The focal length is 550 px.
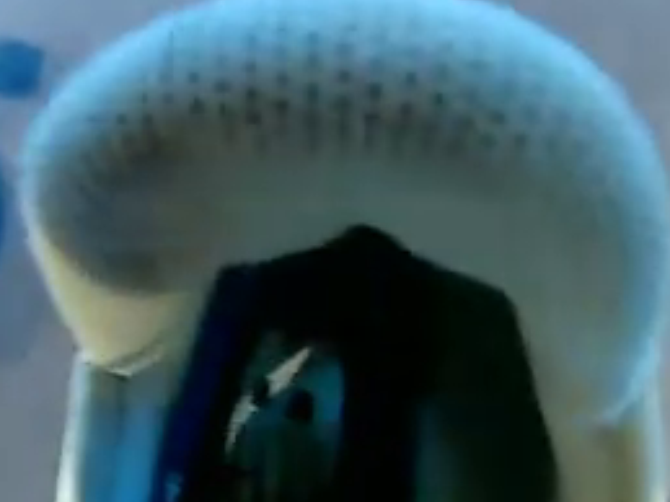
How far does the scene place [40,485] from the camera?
0.433 feet

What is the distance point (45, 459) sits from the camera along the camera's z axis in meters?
0.134

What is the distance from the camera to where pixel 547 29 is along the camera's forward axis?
0.161 meters

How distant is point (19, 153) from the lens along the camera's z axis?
161 millimetres

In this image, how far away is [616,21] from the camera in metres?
0.162

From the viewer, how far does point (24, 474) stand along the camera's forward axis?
133mm

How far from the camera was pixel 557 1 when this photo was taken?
16.5 cm

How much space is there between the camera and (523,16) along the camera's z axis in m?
0.163

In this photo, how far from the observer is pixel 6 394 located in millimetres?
140
